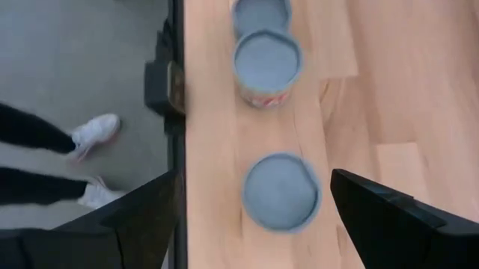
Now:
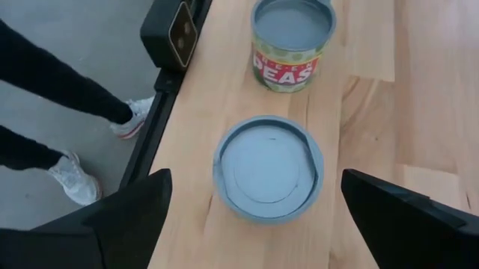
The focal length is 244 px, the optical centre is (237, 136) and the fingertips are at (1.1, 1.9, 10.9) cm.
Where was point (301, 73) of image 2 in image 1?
[283, 97]
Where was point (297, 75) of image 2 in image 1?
[280, 99]
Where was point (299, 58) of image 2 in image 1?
[279, 92]
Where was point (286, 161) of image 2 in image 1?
[291, 182]
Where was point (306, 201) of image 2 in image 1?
[313, 210]
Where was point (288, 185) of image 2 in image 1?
[296, 200]
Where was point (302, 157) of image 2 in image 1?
[302, 177]
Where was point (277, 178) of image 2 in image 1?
[288, 197]
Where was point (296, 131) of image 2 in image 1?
[294, 159]
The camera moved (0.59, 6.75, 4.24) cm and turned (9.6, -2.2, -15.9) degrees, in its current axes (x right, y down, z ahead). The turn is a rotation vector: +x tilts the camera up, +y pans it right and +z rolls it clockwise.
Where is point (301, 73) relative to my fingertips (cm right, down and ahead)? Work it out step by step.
Same point in image 1: (283, 97)
Lens distortion: small
With the camera's turn undone = (283, 97) rotated by (-9.6, 2.2, 15.9) degrees = (296, 153)
Shift in y = 153 − 73 = 80 px
Pixels from centre = 153 − 136 = 17 px
Depth = (focal length × move down − pixels from centre × move ahead) / shift = (244 × 6.75 − 17 × 4.24) / 80 = (1647 − 72.08) / 80 = 1574.92 / 80 = 19.7 cm
Right of the camera = (x − centre x) × depth / focal length = (301 − 237) × 19.7 / 244 = 5.2 cm
Down from the camera = (y − centre y) × depth / focal length = (73 − 136) × 19.7 / 244 = -5.1 cm
From the fingertips = (right, down, depth) − fingertips = (5.2, -5.1, 19.7) − (1.1, 1.9, 10.9) = (4.1, -7.0, 8.8) cm
Between the fingers? no
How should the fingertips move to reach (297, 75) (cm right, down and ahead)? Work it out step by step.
Same point in image 1: (280, 99)
Lens distortion: small
With the camera's turn undone = (280, 99) rotated by (-9.6, 2.2, 15.9) degrees = (292, 154)
Shift in y = 154 − 75 = 79 px
Pixels from centre = 154 − 136 = 18 px
Depth = (focal length × move down − pixels from centre × move ahead) / shift = (244 × 6.75 − 18 × 4.24) / 79 = (1647 − 76.32) / 79 = 1570.68 / 79 = 19.9 cm
Right of the camera = (x − centre x) × depth / focal length = (297 − 237) × 19.9 / 244 = 4.9 cm
Down from the camera = (y − centre y) × depth / focal length = (75 − 136) × 19.9 / 244 = -5.0 cm
From the fingertips = (right, down, depth) − fingertips = (4.9, -5.0, 19.9) − (1.1, 1.9, 10.9) = (3.8, -6.9, 9.0) cm
Between the fingers? no
